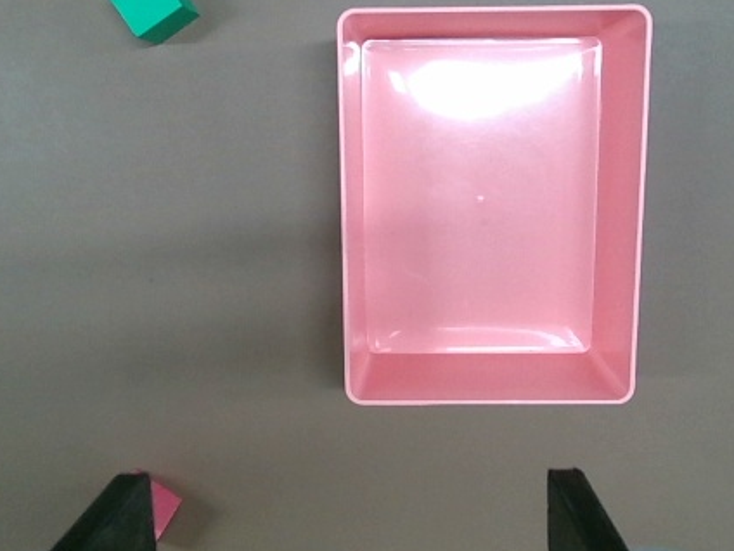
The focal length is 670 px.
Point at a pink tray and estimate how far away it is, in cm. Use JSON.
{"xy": [492, 122], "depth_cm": 62.2}
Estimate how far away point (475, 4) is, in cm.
60.6
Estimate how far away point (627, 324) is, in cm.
56.2
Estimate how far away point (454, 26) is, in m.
0.56
